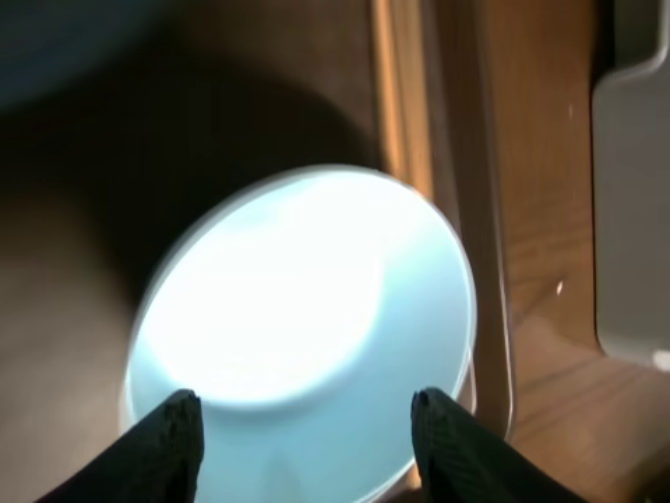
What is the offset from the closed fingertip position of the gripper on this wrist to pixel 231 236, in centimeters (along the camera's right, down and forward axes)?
(-3.0, -3.9, 6.7)

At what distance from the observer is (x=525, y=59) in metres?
0.231

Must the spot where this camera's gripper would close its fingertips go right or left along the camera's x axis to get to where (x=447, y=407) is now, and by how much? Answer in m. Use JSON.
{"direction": "right", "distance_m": 0.028}

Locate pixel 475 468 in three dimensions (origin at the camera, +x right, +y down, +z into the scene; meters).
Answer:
(0.020, 0.031, 0.065)

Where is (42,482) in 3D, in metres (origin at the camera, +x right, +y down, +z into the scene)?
(-0.105, 0.083, 0.154)

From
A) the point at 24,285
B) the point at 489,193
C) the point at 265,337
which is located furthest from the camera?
the point at 489,193

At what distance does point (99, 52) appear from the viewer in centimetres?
14.4

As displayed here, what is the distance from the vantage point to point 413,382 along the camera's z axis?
0.176 m

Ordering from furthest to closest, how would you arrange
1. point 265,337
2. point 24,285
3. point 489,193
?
point 489,193 > point 265,337 > point 24,285

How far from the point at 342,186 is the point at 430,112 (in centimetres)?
6.6

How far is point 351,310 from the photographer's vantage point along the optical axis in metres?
0.187

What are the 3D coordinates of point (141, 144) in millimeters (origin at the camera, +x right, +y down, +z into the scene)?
(-68, -37, 154)

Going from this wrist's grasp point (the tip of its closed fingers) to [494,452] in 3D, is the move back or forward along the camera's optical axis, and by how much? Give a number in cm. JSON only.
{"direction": "back", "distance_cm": 2.8}

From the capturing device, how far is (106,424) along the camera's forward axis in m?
0.162

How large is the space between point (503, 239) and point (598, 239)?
0.077 metres

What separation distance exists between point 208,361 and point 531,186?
0.185 meters

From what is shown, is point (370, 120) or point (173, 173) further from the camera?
point (370, 120)

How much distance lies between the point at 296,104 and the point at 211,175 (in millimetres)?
44

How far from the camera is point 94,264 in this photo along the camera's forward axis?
0.501 ft

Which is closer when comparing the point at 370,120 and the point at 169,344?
the point at 169,344

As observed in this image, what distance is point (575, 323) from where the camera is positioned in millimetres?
278

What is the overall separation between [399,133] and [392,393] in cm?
10.9

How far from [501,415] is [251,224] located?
0.541 ft

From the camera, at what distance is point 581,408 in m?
0.292

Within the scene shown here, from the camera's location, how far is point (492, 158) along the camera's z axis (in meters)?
0.221

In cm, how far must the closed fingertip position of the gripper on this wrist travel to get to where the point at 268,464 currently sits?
8.3
